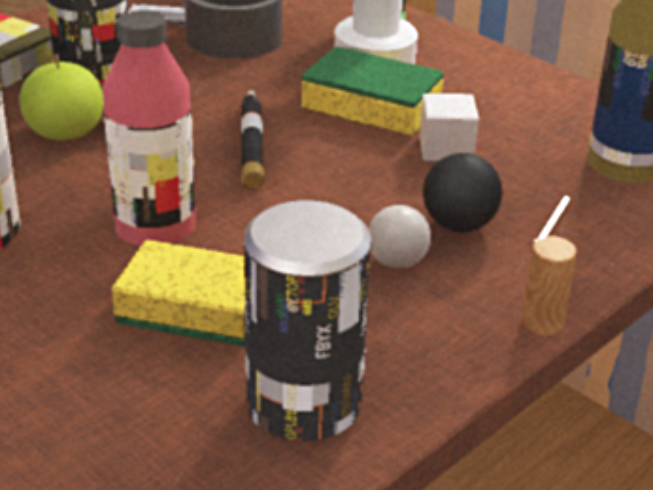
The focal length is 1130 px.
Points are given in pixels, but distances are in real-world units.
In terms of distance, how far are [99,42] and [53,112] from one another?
0.113 m

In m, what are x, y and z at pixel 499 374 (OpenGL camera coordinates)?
(0.104, -0.078, -0.679)

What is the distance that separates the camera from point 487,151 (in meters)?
0.901

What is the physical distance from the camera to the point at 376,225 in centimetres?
74.7

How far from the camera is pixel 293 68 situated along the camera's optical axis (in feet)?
3.331

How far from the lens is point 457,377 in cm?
67.6

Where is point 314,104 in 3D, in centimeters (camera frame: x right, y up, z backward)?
(-1.0, 11.8, -94.4)

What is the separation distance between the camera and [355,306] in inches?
23.06

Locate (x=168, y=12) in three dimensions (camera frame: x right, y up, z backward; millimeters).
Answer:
(-150, 222, -1076)

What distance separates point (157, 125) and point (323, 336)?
0.720 feet

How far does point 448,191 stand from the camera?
77.0 centimetres

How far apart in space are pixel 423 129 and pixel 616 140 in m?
0.150

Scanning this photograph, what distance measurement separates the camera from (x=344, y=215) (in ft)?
1.956

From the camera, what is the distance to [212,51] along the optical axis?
1028mm

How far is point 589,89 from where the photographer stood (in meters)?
0.998
